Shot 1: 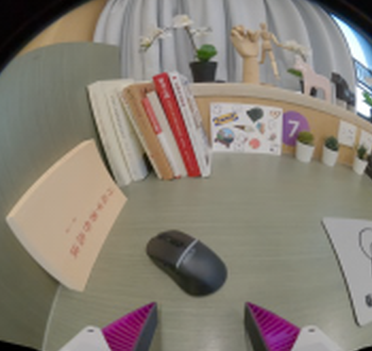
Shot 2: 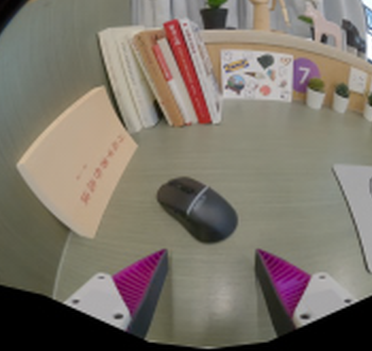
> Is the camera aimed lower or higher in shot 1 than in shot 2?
Higher
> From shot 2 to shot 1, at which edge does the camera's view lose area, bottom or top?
Bottom
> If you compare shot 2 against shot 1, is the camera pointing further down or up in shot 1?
Up
